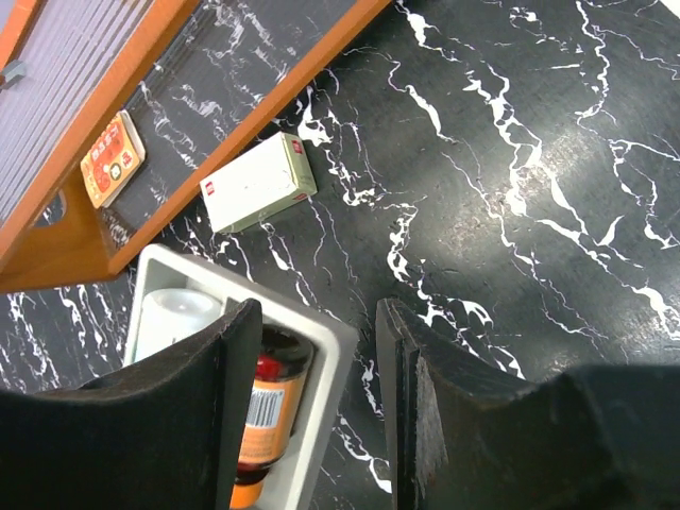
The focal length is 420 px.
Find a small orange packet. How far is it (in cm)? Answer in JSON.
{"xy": [112, 158], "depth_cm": 51.0}
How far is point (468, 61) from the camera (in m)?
0.32
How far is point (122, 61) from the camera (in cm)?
26.9
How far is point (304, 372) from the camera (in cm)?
21.2
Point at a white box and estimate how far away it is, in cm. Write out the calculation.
Pixel: (258, 183)
Opposite edges: (241, 155), (272, 215)
Apparent size = √((272 - 241)² + (215 - 155)²) = 68 px
True size ≈ 6.2 cm
Depth = focal length · true size / apparent size = 420 · 6.2 / 68 = 38.3 cm
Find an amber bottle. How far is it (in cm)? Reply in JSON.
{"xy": [267, 414], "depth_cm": 20.8}
